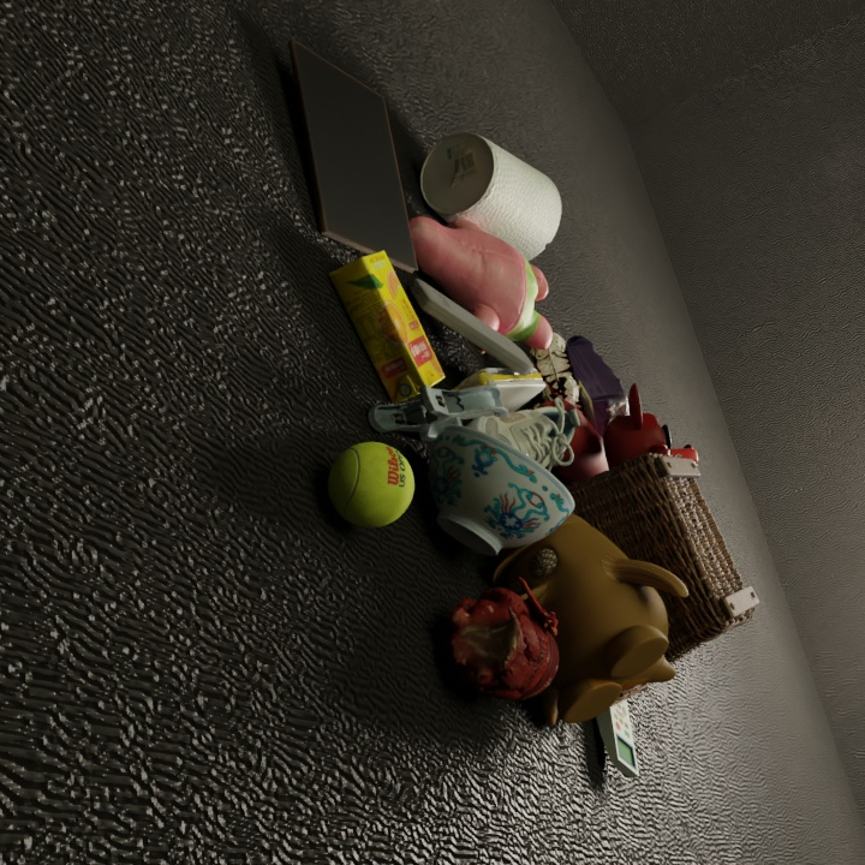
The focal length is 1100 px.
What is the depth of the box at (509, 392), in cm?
122.2
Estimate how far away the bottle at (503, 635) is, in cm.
93.6
